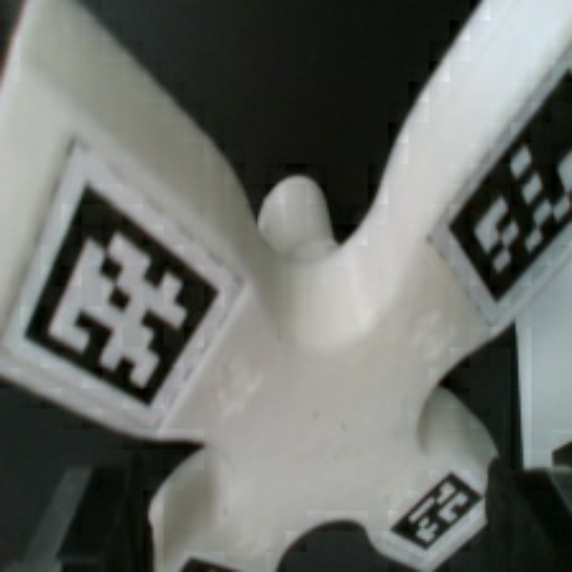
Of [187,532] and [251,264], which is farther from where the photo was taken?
[187,532]

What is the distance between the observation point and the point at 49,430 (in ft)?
0.374

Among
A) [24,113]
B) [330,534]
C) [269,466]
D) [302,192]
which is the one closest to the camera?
[24,113]

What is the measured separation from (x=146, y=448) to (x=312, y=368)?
5.8 cm

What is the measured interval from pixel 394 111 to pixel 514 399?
0.068m

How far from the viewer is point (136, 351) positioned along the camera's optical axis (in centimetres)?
6.4

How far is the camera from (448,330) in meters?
0.077

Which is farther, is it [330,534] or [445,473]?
[330,534]

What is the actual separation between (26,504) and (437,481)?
0.375 ft

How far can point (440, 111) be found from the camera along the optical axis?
6.6 cm

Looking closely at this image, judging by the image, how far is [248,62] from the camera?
10.7cm

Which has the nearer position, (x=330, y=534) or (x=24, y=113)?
(x=24, y=113)

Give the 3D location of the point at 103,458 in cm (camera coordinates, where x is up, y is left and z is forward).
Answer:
(-2.9, 5.4, 11.6)

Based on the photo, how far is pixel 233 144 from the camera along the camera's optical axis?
0.362 feet

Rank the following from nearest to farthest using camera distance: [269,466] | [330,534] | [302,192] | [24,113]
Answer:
[24,113] < [269,466] < [302,192] < [330,534]

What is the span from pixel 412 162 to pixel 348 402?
0.029 m

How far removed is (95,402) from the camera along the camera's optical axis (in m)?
0.067

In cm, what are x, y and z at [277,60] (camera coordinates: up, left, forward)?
(3.3, 0.3, 10.8)

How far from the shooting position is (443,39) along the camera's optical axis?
114mm

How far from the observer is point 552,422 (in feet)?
0.442

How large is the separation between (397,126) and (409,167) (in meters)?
0.050

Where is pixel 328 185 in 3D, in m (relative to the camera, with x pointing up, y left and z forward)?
(0.015, -0.011, 0.115)

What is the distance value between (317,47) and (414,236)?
2.15 inches
